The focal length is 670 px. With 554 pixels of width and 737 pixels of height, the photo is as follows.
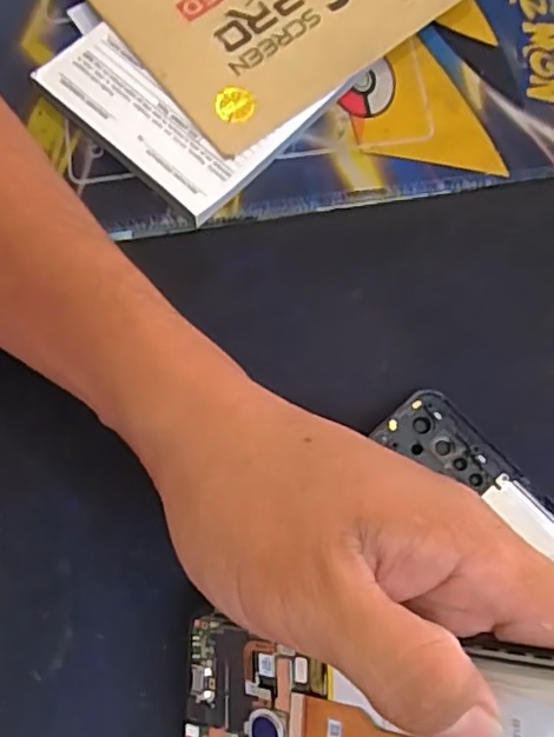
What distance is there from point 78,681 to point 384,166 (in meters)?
0.252

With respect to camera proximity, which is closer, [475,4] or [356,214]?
[356,214]

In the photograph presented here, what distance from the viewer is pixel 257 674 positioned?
208 mm

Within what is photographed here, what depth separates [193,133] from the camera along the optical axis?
0.301 metres

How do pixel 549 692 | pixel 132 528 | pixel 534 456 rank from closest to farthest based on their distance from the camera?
pixel 549 692 < pixel 132 528 < pixel 534 456

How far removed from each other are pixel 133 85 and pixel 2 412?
0.159m

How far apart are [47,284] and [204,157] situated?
117 millimetres

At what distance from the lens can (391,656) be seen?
0.148 metres

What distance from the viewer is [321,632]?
0.153 meters

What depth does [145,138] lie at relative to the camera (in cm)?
29.8

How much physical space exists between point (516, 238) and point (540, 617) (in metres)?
0.188

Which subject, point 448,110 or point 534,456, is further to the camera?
point 448,110

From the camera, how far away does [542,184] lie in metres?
0.314

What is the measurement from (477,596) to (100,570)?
0.148 meters

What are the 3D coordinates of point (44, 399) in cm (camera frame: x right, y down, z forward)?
(-9.4, 1.3, 26.3)

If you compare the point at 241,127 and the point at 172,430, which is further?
the point at 241,127

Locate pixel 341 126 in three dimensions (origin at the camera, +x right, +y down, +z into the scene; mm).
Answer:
(29, -111, 316)

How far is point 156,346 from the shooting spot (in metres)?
0.201

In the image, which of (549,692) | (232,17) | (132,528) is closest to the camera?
(549,692)

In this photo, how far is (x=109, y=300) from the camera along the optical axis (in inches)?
8.07

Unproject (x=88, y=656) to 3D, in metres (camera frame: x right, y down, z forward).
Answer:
(-0.071, 0.109, 0.243)

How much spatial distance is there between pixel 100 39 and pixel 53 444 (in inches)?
7.45

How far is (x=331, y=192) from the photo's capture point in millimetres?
305
